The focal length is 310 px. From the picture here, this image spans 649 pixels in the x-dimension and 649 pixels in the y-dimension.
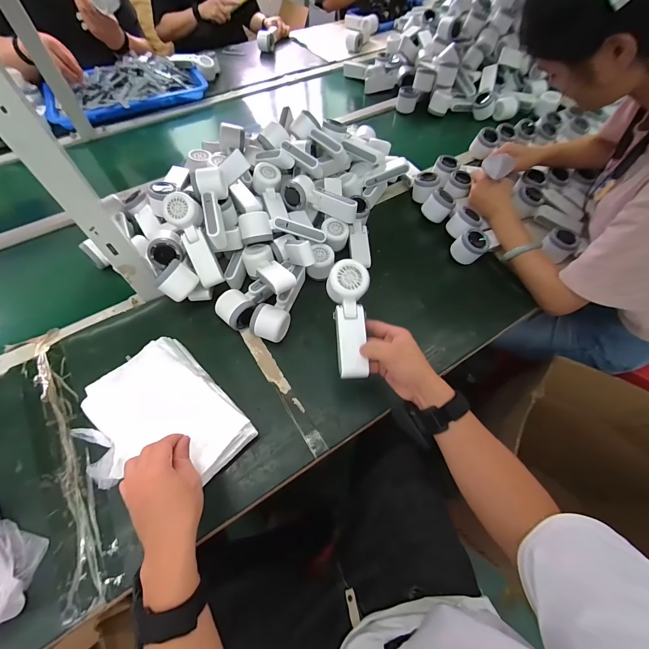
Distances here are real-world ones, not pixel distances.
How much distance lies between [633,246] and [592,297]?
126 mm

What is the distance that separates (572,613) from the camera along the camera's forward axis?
252mm

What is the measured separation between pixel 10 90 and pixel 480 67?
1.15 m

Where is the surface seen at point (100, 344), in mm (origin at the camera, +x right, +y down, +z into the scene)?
(-394, 36, 544)

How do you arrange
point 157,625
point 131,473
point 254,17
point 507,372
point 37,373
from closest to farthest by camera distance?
point 157,625 < point 131,473 < point 37,373 < point 507,372 < point 254,17

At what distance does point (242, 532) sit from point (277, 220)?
0.94 meters

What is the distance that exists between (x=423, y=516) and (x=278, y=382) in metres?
0.37

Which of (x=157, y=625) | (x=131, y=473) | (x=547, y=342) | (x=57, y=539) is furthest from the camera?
(x=547, y=342)

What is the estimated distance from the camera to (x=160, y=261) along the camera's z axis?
22.04 inches

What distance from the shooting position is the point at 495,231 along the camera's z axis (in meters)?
0.66

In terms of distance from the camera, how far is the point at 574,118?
820 mm

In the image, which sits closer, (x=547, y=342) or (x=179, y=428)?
(x=179, y=428)

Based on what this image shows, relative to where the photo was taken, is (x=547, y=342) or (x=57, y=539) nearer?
(x=57, y=539)

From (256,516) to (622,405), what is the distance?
1.02m

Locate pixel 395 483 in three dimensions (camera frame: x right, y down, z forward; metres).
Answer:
(0.140, 0.316, 0.612)

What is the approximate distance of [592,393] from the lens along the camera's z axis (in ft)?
2.54

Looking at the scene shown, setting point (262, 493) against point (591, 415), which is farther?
point (591, 415)

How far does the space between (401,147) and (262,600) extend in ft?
4.14

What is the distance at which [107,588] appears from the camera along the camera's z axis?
38.1cm

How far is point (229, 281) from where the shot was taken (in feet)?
1.90

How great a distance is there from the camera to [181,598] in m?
0.30

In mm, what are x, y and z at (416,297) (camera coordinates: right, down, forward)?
(172, -52, 580)

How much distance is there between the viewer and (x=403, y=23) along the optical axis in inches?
47.62
